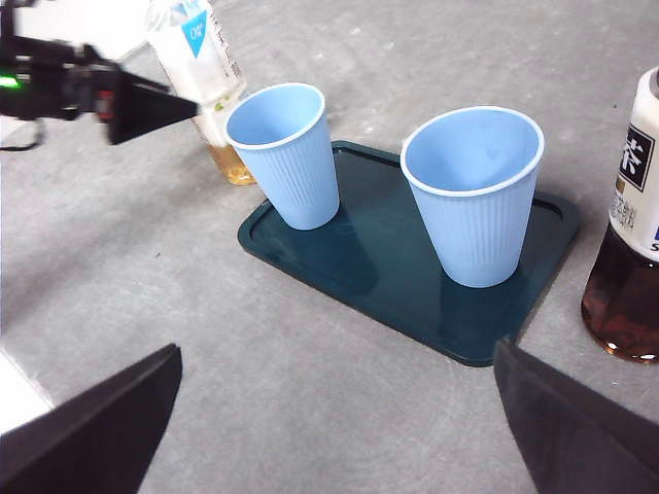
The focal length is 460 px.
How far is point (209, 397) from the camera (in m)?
0.346
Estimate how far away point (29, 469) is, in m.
0.070
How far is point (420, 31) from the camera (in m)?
0.617
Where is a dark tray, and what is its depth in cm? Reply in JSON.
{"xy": [372, 257], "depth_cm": 38.7}
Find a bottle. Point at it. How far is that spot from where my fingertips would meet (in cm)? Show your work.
Where the fingertips would meet: at (341, 357), depth ≈ 12.3 cm
Bottle: at (186, 38), depth ≈ 38.7 cm
Forward = object depth − fingertip depth = 38.7 − 12.3 = 26.4 cm
Right of the fingertips ≈ -12.6 cm
Down from the fingertips ≈ -20.1 cm
Total distance = √(forward² + right² + down²) = √(26.4² + (-12.6)² + (-20.1)²) = 35.5 cm
